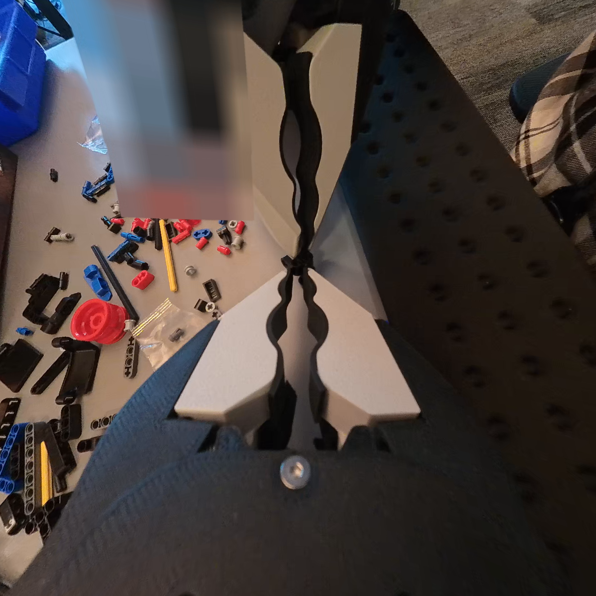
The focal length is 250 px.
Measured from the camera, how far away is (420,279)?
5.36 inches

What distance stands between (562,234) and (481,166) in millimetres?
57

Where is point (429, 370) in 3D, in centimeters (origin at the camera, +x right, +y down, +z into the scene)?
(3.9, 2.2, 7.5)

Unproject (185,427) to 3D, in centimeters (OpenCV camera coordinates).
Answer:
(-2.7, 3.1, 6.0)

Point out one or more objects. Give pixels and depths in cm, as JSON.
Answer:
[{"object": "plastic bag", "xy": [161, 329], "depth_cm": 18.1}, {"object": "yellow axle", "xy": [167, 255], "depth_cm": 20.1}, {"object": "table", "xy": [251, 258], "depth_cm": 18.8}, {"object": "red wheel hub", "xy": [97, 322], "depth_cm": 18.6}, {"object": "black perforated board", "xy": [483, 258], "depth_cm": 13.2}, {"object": "blue bin", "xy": [19, 80], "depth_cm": 30.2}]

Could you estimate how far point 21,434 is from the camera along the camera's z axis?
176 mm

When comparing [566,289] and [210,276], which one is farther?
[210,276]

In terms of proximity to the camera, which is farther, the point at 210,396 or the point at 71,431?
the point at 71,431

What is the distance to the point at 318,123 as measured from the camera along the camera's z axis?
10.9cm

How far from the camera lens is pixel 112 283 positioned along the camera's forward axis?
8.06 inches

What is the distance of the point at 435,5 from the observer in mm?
1280

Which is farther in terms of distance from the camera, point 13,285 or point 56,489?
point 13,285

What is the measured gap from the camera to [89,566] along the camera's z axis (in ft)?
0.126

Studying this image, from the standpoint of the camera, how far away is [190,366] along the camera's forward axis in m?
0.076

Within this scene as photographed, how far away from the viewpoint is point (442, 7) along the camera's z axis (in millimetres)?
1265

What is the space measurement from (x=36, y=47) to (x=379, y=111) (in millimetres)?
517

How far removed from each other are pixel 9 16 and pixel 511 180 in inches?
25.35

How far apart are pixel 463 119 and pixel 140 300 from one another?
26.3 cm
